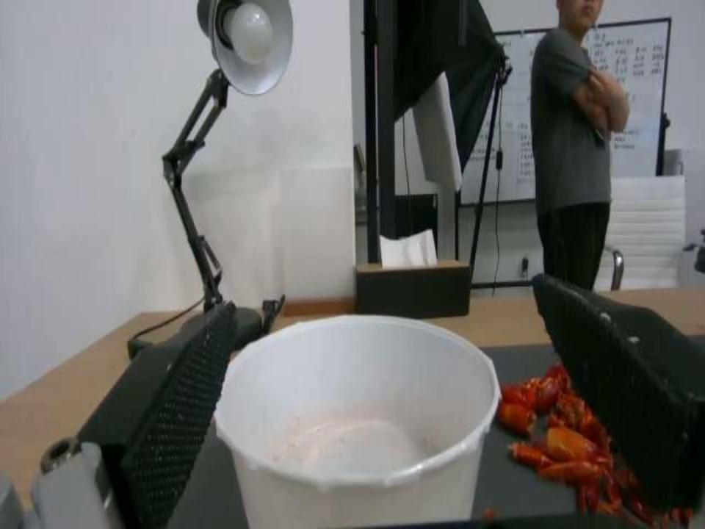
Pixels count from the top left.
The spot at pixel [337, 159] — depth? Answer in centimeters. About 78.7 centimeters from the camera.
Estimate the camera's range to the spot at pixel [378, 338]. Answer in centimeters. The camera is 41.1 centimeters from the spot at pixel [378, 338].
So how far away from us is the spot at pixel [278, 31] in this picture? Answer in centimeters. It's about 52.2 centimeters away.
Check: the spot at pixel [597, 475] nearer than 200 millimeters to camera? no
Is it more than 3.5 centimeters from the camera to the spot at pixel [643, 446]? yes
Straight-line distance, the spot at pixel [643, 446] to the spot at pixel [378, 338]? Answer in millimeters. Straight line: 338 millimeters.
